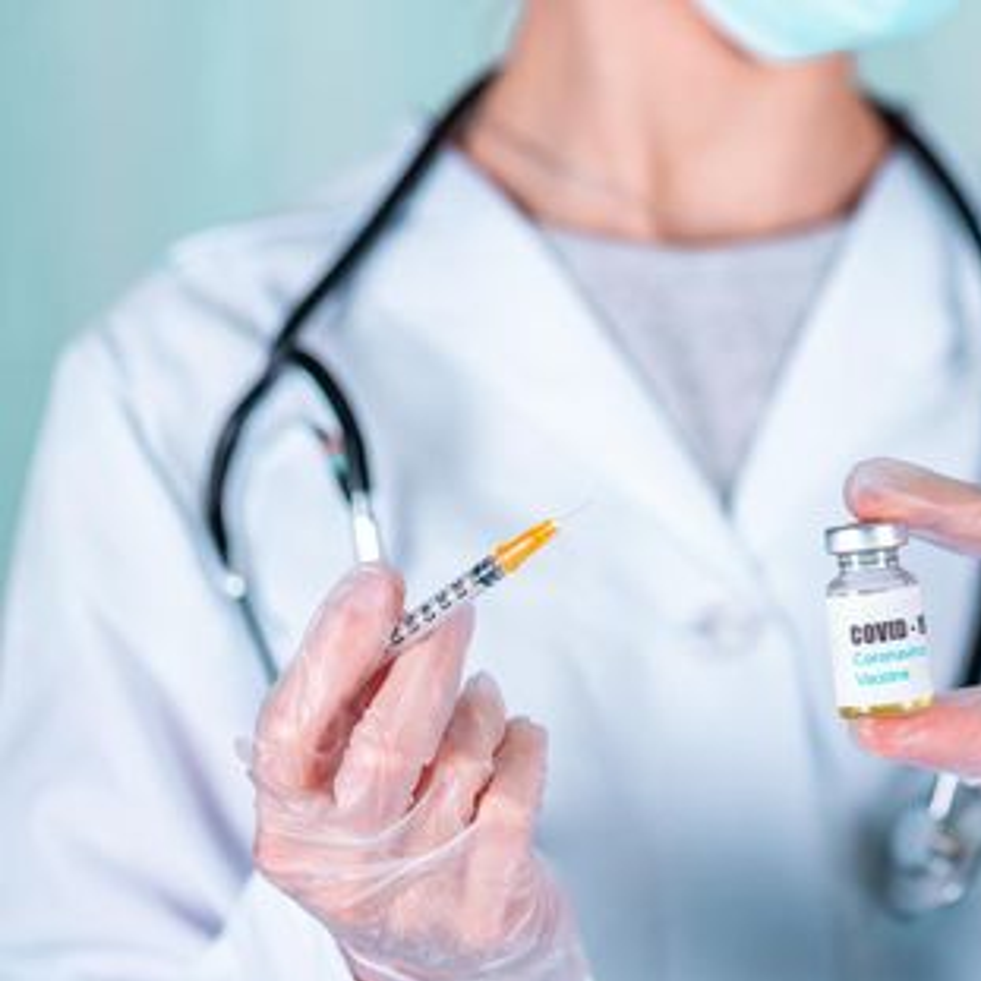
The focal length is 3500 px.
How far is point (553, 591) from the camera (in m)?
0.874
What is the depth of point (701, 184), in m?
0.944
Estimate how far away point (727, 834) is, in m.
0.871
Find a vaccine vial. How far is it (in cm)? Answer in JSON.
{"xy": [875, 622], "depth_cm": 73.7}
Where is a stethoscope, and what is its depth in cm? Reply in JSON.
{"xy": [916, 831], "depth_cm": 85.0}
